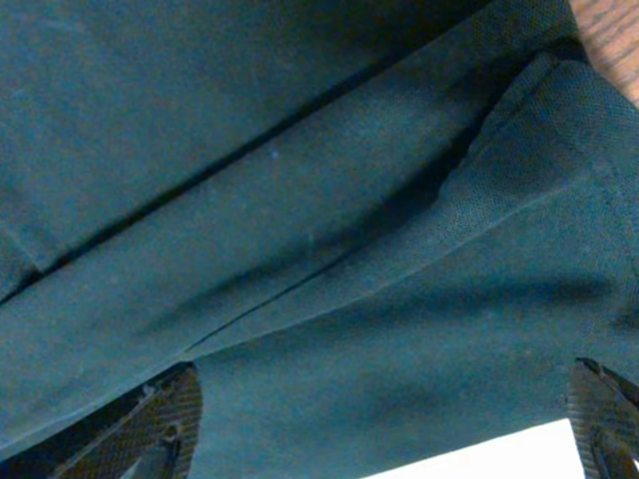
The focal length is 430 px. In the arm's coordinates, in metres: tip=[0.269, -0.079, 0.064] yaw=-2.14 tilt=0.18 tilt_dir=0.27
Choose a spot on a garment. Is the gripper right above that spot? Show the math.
Garment: at (324, 197)
Where the gripper would land: (407, 272)
Error right in the picture ~ -0.033 m
Error up in the picture ~ 0.028 m
Picture right, in the arm's axes = (cos(yaw), sin(yaw)) = (cos(-2.14), sin(-2.14)) = (-0.539, -0.842)
Picture up, in the arm's axes = (-sin(yaw), cos(yaw)) = (0.842, -0.539)
Move = error right * picture right + error up * picture up = -0.033 * (-0.539, -0.842) + 0.028 * (0.842, -0.539) = (0.041, 0.013) m
New position = tip + move = (0.269, -0.079) + (0.041, 0.013) = (0.310, -0.066) m
Distance to move = sqrt(0.041**2 + 0.013**2) = 0.043 m
Lined up (within 0.02 m)? 0.043 >= 0.02, so no
